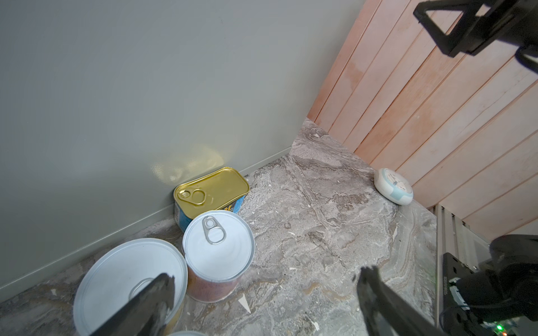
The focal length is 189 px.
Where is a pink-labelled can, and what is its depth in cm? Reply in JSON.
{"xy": [218, 247], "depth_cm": 19.5}
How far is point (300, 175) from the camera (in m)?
0.428
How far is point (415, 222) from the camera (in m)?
0.461
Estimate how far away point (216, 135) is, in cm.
23.3
